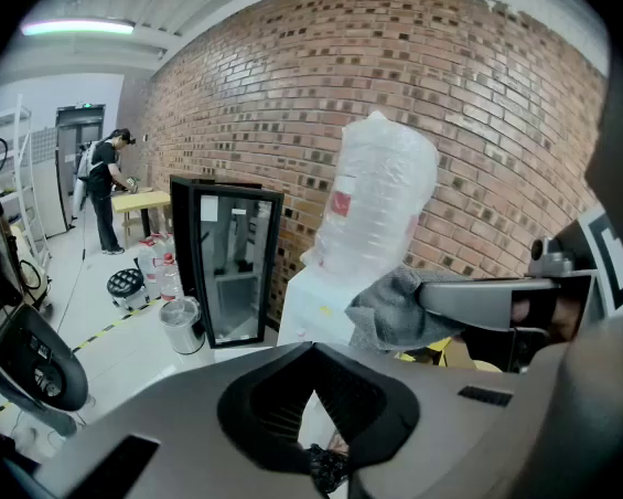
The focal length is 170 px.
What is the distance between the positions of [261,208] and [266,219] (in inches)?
1.96

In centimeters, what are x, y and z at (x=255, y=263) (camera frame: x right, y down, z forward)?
(-25.4, 6.1, 73.1)

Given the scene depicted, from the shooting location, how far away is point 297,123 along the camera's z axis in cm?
61.9

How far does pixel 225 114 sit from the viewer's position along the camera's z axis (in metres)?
0.764

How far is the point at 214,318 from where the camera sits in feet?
2.406

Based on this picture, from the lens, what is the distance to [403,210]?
33.1 centimetres

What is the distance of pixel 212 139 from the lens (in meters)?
0.875

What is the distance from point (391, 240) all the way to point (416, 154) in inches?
7.63

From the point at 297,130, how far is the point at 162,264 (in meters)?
1.121

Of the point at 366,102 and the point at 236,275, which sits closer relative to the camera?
the point at 366,102

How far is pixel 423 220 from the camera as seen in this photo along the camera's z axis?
20.83 inches

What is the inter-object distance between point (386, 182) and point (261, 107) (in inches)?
29.83

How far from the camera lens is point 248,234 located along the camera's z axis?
657 mm

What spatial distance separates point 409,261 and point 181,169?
1758mm

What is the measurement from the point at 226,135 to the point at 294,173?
54.2 centimetres

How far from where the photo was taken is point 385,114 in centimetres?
46.5

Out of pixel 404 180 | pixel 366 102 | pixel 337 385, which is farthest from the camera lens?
pixel 366 102

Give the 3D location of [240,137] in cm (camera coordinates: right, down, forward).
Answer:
(-38.1, -60.4, 76.9)

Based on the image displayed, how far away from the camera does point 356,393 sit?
6.3 centimetres

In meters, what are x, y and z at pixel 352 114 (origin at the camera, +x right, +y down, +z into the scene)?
(0.148, -0.505, 0.515)

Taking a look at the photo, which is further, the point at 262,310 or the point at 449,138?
the point at 262,310

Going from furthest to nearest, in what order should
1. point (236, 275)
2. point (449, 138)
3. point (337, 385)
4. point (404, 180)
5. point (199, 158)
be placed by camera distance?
point (199, 158), point (236, 275), point (449, 138), point (404, 180), point (337, 385)

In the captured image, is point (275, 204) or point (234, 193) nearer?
point (234, 193)
